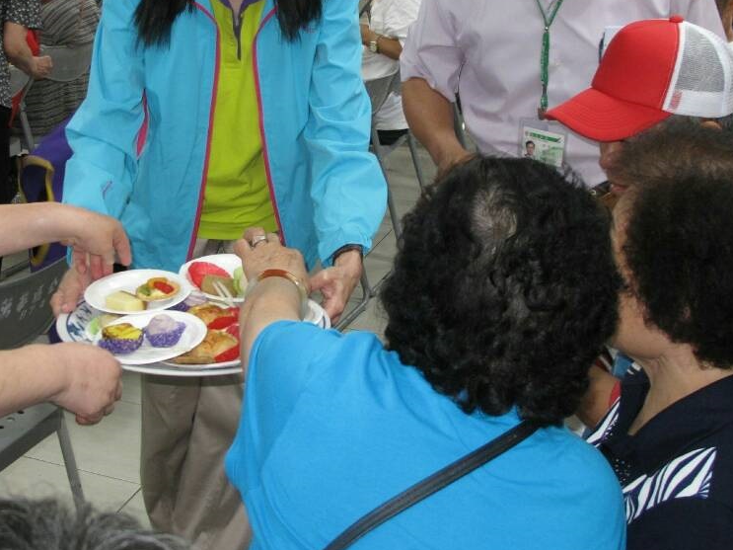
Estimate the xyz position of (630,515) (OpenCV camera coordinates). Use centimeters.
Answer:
(29, 27, 127)

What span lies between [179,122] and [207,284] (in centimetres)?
32

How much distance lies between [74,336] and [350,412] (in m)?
0.77

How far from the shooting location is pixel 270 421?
1.16 metres

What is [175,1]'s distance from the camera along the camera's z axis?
1862 mm

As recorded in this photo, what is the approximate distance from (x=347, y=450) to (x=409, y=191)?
204 inches

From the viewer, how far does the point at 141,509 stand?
2940mm

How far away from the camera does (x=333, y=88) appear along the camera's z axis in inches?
77.7

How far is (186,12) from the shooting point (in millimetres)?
1881

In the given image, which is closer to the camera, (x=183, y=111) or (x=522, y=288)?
(x=522, y=288)

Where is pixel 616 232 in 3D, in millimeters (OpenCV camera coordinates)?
(310, -55, 1392)

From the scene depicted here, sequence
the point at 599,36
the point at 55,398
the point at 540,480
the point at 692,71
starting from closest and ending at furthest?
the point at 540,480 → the point at 55,398 → the point at 692,71 → the point at 599,36

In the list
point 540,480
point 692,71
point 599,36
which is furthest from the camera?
point 599,36

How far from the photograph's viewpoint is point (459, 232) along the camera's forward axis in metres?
1.08

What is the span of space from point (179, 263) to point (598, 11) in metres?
1.03

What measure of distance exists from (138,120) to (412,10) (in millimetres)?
3496

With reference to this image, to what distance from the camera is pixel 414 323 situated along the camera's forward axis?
1.11 m

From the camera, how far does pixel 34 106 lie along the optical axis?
472 centimetres

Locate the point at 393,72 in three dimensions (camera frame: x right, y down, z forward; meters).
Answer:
(0.12, -0.92, 4.93)

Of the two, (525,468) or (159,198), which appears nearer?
(525,468)

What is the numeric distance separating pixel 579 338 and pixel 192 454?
4.29ft

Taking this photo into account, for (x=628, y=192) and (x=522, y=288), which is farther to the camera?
(x=628, y=192)

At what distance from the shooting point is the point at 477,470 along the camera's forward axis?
1.04 m
